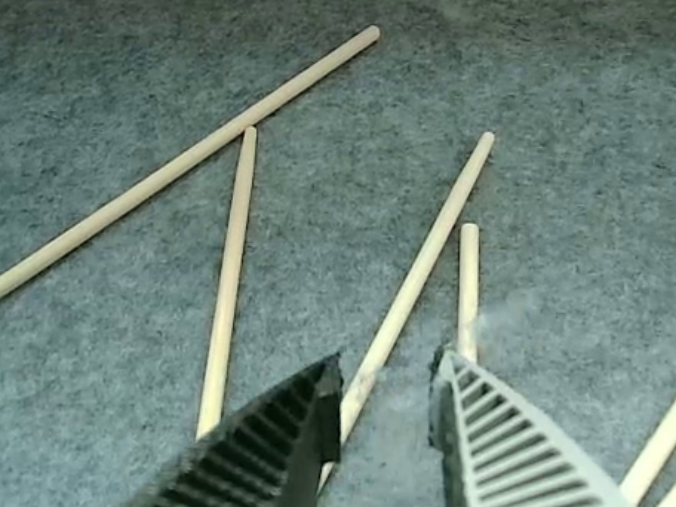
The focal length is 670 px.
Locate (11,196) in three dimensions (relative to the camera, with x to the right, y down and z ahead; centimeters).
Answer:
(-9.9, -1.7, 20.9)

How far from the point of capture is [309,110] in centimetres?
22.8

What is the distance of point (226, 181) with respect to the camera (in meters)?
0.215

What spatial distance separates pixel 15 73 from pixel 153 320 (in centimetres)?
10.3

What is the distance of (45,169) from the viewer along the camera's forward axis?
0.214 metres

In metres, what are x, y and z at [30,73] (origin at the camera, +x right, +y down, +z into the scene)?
(-0.103, -0.060, 0.232)

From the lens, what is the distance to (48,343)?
0.190m

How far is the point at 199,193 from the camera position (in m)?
0.213

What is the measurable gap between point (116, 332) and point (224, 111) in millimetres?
81

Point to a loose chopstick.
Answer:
(414, 273)

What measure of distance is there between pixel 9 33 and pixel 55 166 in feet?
0.199

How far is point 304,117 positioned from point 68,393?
11.2cm

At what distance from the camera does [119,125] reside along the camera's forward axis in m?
0.223

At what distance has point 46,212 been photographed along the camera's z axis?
0.678ft

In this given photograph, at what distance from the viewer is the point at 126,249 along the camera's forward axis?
204 mm
